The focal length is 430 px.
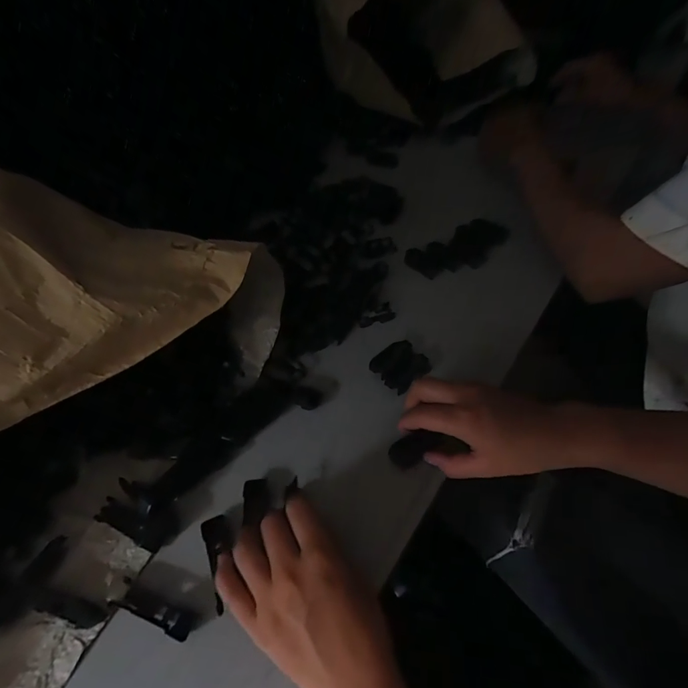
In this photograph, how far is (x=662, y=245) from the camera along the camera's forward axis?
1.183 ft

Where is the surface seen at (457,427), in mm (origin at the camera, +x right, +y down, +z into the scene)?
(87, 64, 331)

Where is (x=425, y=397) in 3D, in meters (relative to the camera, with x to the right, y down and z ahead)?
(0.067, 0.044, 0.356)

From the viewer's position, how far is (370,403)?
41.2 cm

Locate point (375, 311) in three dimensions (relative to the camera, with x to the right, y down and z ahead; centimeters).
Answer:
(3.6, -3.6, 48.6)

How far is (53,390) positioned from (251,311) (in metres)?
0.18

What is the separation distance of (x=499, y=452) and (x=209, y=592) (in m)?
0.24

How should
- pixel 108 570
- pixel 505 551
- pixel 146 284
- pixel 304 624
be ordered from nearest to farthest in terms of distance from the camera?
pixel 304 624 → pixel 146 284 → pixel 108 570 → pixel 505 551

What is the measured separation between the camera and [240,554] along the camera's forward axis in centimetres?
28.1

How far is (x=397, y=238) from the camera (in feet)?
1.81

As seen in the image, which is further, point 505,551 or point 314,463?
point 505,551

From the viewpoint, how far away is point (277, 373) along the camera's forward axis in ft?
1.44

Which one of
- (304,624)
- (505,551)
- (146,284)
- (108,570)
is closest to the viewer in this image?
(304,624)

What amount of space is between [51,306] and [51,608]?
218 mm

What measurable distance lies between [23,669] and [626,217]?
601mm

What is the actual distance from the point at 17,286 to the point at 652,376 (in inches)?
24.20

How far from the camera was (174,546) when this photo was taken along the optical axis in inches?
13.61

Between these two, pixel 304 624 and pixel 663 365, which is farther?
pixel 663 365

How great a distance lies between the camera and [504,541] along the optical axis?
44.9 centimetres

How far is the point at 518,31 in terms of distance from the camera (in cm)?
76.7

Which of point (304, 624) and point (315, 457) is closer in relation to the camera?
point (304, 624)

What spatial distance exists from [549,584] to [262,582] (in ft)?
1.00

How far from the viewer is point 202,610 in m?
0.32
